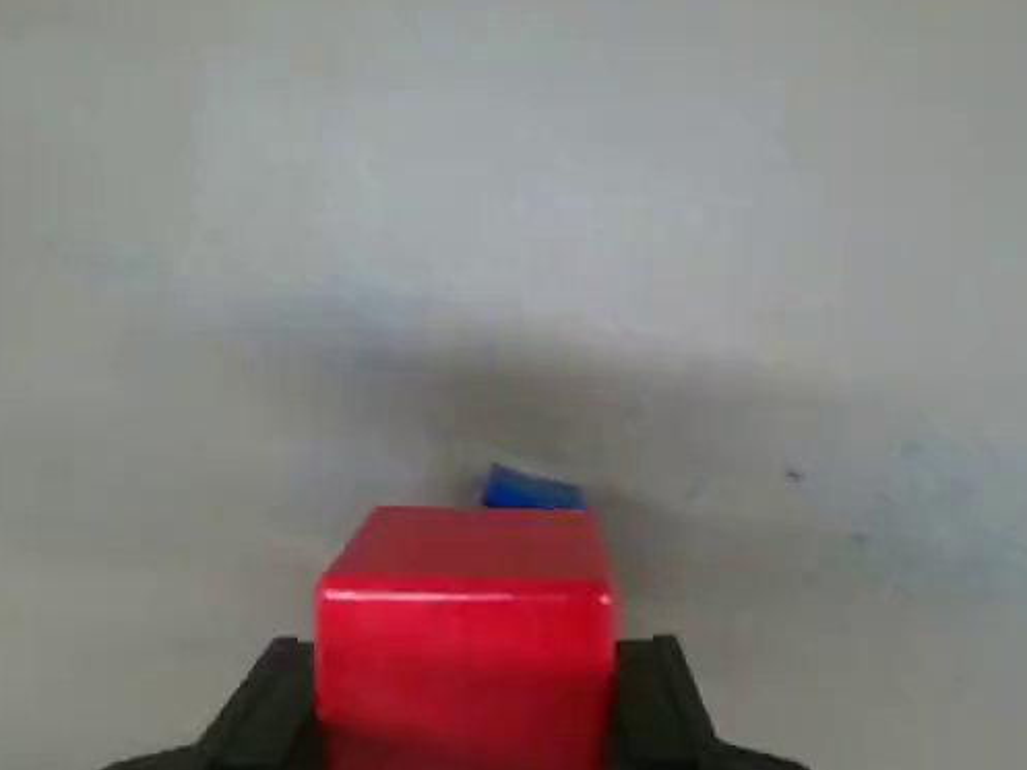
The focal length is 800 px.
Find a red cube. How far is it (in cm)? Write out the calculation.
Pixel: (463, 622)
Edges: (317, 677), (610, 683)
Size in the image = sqrt((610 - 317)^2 + (683 - 677)^2) = 293 px
Physical size ≈ 4.5 cm
Depth = focal length * physical size / size in the image = 800 * 4.5 / 293 = 12.3 cm
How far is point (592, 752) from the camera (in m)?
0.12
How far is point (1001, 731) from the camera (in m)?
0.28
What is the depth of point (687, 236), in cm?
25.2
